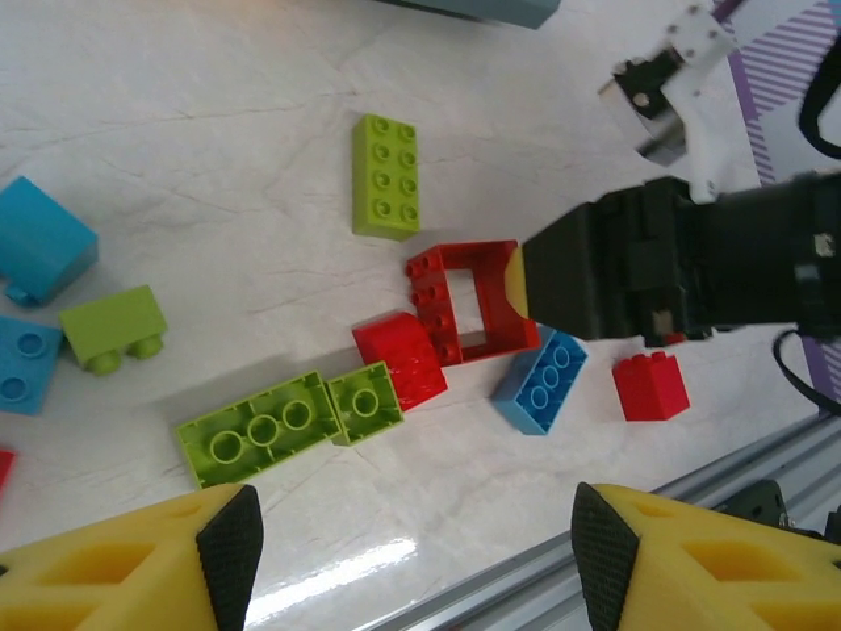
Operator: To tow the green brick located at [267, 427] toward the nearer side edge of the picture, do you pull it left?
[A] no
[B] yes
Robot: [B]
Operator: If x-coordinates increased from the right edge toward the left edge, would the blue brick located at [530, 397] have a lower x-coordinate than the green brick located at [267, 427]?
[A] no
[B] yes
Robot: [B]
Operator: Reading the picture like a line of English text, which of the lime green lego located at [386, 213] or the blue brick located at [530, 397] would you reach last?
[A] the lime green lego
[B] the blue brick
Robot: [B]
